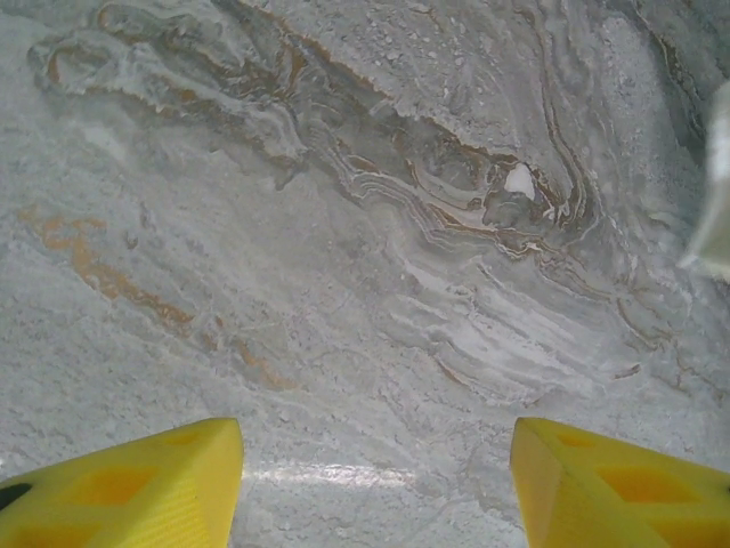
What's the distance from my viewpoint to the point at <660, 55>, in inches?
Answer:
roughly 11.3 in
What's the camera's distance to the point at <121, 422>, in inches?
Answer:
roughly 6.9 in
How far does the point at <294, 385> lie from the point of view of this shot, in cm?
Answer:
roughly 20.3 cm
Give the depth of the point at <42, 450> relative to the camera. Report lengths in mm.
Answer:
roughly 166 mm
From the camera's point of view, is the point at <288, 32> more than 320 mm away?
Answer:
no
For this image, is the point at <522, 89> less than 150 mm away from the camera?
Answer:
no
